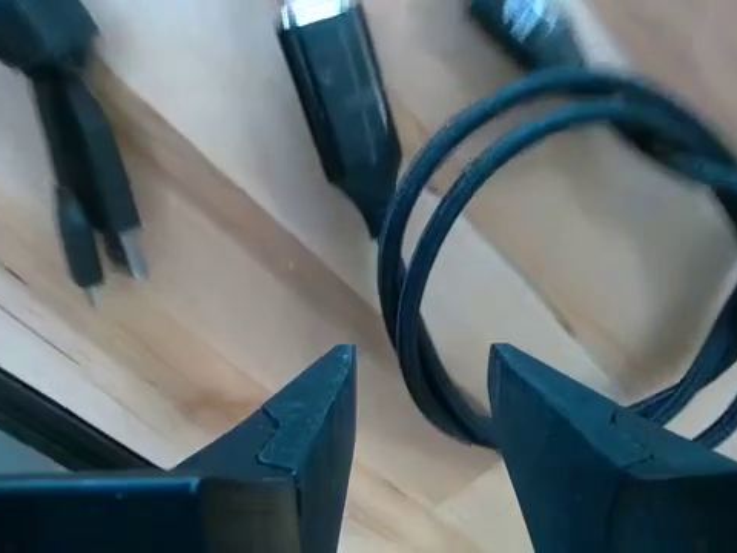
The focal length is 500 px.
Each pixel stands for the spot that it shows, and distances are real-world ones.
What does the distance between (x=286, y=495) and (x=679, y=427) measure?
0.554ft

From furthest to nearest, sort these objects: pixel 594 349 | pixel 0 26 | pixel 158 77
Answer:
pixel 594 349
pixel 158 77
pixel 0 26

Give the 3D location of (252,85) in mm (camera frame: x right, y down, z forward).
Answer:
(-28, -47, 122)

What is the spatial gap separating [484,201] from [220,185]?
0.071 meters

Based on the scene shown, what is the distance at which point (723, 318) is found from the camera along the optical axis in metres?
0.146

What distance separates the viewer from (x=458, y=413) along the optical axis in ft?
0.488

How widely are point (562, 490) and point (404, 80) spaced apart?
9.5cm

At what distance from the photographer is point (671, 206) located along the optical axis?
135 millimetres

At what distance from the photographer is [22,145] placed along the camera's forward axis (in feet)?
0.421

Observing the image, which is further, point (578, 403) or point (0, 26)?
point (0, 26)

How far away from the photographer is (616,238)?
13.9 cm

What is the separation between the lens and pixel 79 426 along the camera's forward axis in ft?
0.538

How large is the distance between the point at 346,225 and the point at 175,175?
4.7 centimetres

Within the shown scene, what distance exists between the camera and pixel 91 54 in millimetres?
109

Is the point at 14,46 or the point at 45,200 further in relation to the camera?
the point at 45,200

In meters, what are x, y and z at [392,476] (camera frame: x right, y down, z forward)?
(0.009, 0.073, 0.181)

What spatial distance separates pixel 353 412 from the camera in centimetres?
9.6
